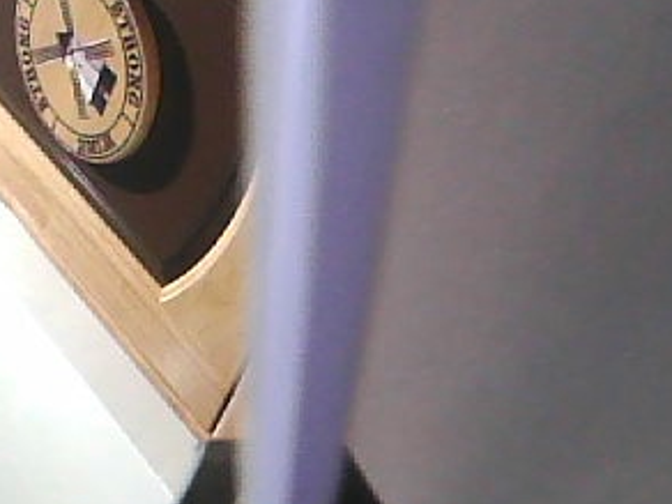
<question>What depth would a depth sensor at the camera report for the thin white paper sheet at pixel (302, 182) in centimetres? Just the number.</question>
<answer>8.5</answer>
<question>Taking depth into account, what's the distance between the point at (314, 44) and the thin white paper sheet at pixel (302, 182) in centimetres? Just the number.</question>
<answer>11.8</answer>
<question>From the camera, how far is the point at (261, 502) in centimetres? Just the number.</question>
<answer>10.3</answer>
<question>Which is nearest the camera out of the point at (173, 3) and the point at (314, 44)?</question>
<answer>point at (314, 44)</answer>
